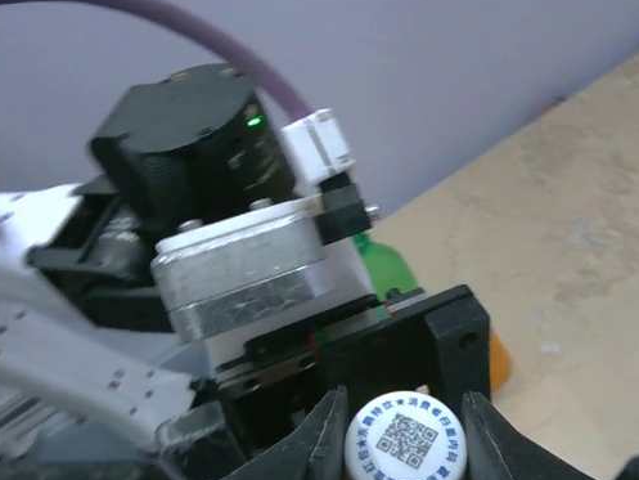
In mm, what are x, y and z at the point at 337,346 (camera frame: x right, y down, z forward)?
(7, 37, 192)

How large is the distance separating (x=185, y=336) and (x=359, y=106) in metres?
0.619

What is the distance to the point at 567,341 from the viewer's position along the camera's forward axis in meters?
0.521

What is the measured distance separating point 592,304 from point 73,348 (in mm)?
478

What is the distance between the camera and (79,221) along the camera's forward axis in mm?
304

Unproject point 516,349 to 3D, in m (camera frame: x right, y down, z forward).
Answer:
(0.203, 0.113, 0.549)

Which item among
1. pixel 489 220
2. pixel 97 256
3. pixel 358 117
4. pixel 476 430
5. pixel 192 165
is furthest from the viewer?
pixel 358 117

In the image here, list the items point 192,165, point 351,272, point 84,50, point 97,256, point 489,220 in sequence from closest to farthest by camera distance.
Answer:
point 351,272 → point 192,165 → point 97,256 → point 84,50 → point 489,220

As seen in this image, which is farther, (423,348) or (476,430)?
(423,348)

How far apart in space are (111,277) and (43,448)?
0.709 meters

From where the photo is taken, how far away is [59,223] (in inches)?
12.75

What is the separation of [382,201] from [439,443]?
0.711m

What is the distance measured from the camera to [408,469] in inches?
4.30

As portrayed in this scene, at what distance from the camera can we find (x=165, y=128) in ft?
0.733

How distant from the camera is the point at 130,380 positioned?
50.2cm

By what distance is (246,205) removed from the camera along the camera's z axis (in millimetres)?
231

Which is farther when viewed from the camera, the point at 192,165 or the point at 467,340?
the point at 192,165

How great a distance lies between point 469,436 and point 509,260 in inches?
22.33

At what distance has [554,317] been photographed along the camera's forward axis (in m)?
0.548

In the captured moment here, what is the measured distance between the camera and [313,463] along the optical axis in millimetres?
87

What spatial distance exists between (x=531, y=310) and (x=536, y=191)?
183 millimetres

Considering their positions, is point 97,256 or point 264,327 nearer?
point 264,327

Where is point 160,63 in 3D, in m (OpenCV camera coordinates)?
(-0.168, -0.191, 0.651)
